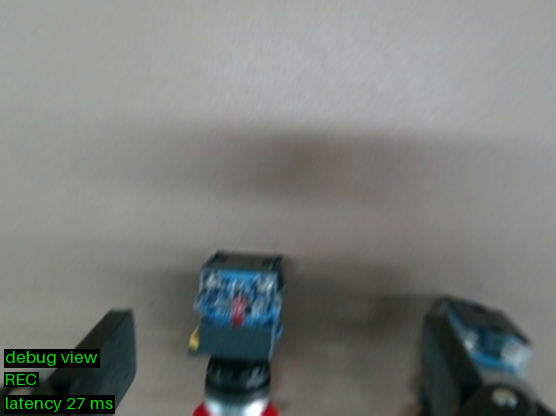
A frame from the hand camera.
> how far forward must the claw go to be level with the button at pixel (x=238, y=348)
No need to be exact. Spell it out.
Forty-two millimetres
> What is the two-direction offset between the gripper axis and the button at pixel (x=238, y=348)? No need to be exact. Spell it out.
Left by twenty-two millimetres, down by thirty-one millimetres
